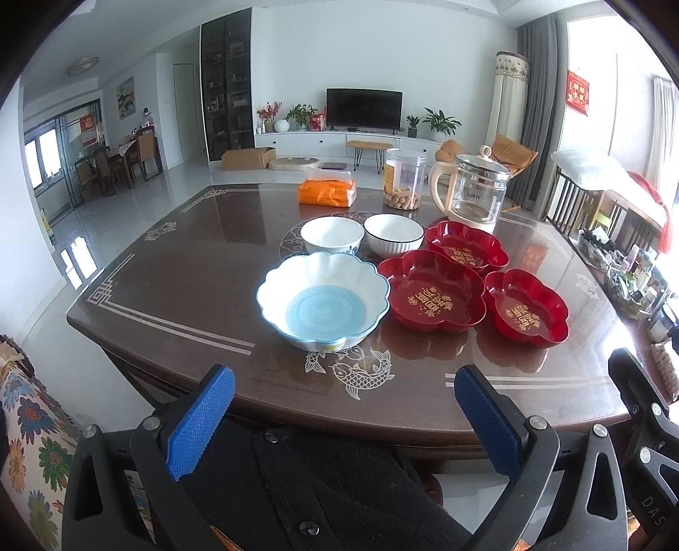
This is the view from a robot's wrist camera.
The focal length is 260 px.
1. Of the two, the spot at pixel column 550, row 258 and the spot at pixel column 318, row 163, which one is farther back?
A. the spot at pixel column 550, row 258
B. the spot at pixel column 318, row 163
B. the spot at pixel column 318, row 163
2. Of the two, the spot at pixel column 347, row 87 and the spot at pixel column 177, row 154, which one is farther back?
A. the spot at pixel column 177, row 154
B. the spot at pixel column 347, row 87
A. the spot at pixel column 177, row 154
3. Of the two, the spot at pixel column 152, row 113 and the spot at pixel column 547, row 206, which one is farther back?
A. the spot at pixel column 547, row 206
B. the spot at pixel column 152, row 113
B. the spot at pixel column 152, row 113
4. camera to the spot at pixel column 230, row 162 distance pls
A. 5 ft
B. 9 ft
B. 9 ft
